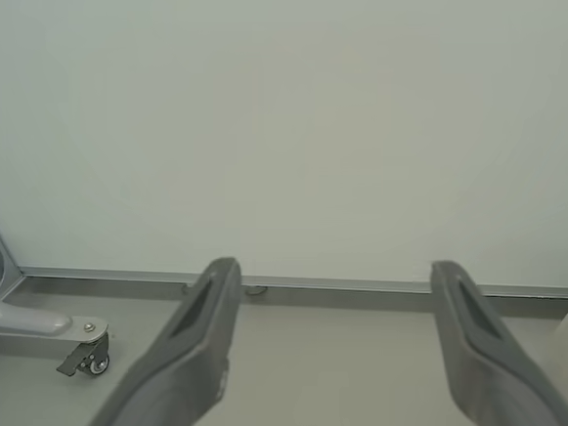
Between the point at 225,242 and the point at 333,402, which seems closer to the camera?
the point at 333,402

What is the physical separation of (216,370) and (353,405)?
1.870 ft

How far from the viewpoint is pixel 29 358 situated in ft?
2.481

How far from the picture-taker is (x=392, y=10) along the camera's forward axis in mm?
491

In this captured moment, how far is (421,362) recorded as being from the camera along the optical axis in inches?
25.33

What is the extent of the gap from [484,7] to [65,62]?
1.586 ft

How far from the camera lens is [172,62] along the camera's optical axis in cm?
57.4

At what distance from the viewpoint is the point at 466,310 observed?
90mm

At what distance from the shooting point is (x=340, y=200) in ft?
2.049

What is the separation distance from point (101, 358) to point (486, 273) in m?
0.561

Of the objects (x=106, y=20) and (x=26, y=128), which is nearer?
(x=106, y=20)

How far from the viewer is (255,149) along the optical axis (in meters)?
0.612

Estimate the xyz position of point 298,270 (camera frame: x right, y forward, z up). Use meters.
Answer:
(0.023, 0.705, -0.086)

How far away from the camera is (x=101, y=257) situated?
775mm

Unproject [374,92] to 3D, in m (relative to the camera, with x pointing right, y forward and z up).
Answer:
(0.104, 0.540, 0.136)

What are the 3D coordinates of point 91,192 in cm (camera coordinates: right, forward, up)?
(-27.5, 70.7, 2.8)

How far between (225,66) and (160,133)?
0.427 feet

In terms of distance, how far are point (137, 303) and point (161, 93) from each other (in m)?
0.397

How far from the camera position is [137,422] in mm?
69

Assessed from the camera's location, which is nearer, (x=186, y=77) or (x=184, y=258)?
(x=186, y=77)

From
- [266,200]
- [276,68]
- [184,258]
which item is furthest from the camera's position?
[184,258]

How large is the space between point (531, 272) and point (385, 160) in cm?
25.8

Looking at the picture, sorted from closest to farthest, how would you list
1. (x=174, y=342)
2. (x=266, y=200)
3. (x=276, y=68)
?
(x=174, y=342)
(x=276, y=68)
(x=266, y=200)
